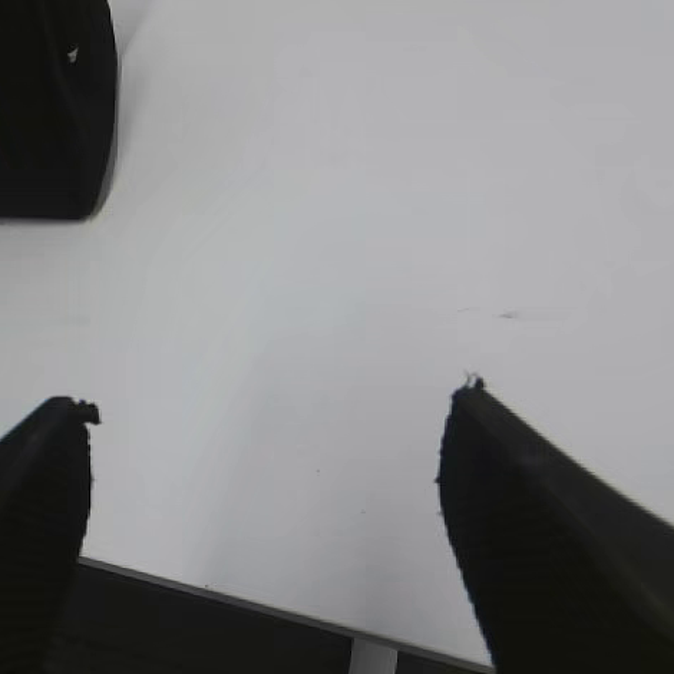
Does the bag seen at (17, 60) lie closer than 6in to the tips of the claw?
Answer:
nope
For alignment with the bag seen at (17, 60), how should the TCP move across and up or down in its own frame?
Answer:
left by 4.4in, up by 1.6in
